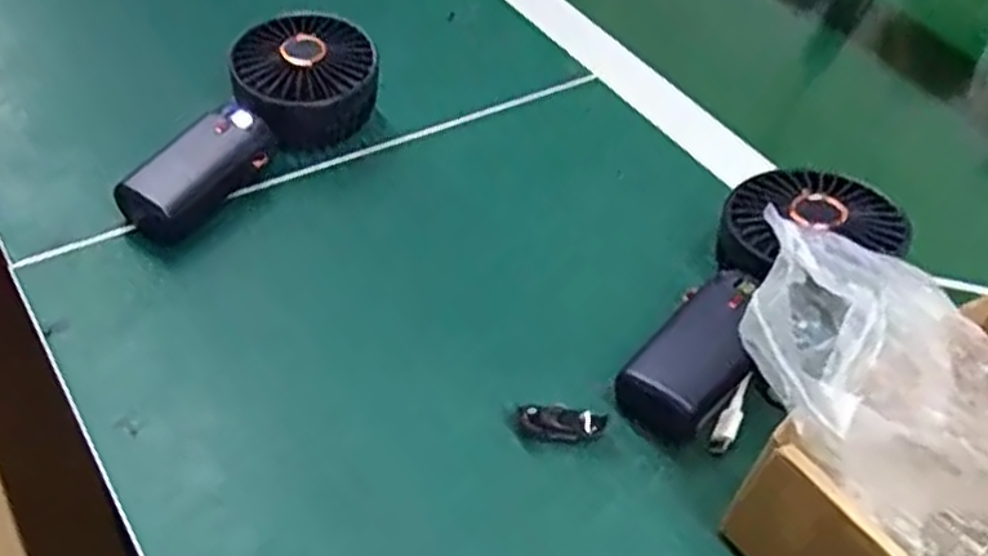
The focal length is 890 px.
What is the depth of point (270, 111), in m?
0.49
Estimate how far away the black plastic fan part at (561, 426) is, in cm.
41.3
